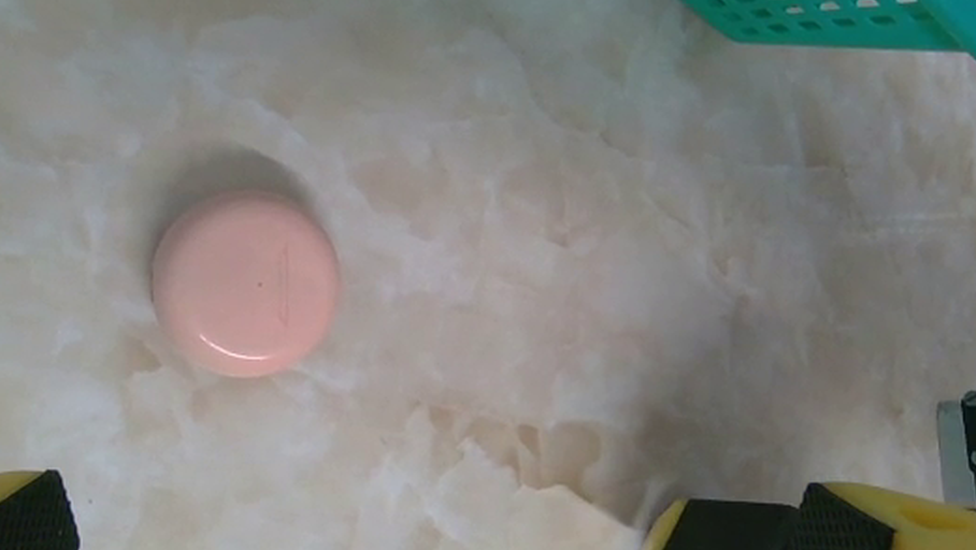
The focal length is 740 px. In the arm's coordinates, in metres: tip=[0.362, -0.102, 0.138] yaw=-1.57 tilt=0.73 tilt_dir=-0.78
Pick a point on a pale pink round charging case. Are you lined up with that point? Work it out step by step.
Pale pink round charging case: pixel (245, 272)
Where the gripper would land if it went straight down: (188, 384)
Gap right in the picture ~ 0.009 m
Gap up in the picture ~ 0.030 m
Picture right, in the arm's axes = (cos(yaw), sin(yaw)) = (cos(-1.57), sin(-1.57)) = (0.001, -1.000)
Picture up, in the arm's axes = (-sin(yaw), cos(yaw)) = (1.000, 0.001)
Move = gap right * picture right + gap up * picture up = 0.009 * (0.001, -1.000) + 0.030 * (1.000, 0.001) = (0.030, -0.009) m
Goal = tip + move = (0.362, -0.102) + (0.030, -0.009) = (0.392, -0.111) m
Distance to move = sqrt(0.030**2 + (-0.009)**2) = 0.031 m
Lined up (within 0.02 m)? 0.031 >= 0.02, so no
